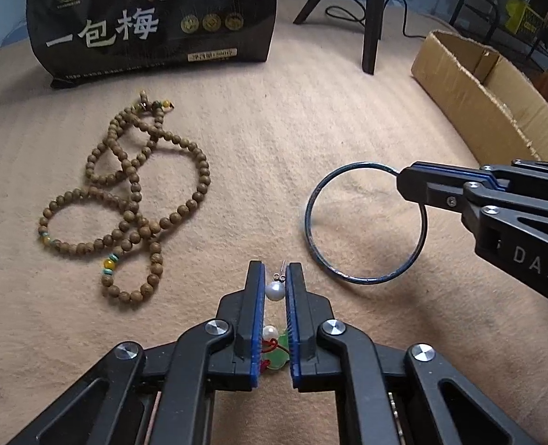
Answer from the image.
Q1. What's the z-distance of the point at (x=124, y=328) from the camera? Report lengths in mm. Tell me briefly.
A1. The point at (x=124, y=328) is at a depth of 130 mm.

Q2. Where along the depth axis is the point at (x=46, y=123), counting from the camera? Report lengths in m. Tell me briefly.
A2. The point at (x=46, y=123) has a depth from the camera of 0.185 m.

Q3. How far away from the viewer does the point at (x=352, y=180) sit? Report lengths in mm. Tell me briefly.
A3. The camera is separated from the point at (x=352, y=180) by 194 mm.

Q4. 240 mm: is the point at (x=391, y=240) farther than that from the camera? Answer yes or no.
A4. no

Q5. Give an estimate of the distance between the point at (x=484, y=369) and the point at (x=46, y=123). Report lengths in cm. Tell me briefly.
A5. The real-world distance between the point at (x=484, y=369) and the point at (x=46, y=123) is approximately 38.7 cm.

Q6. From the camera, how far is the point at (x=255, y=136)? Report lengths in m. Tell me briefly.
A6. The point at (x=255, y=136) sits 0.202 m from the camera.

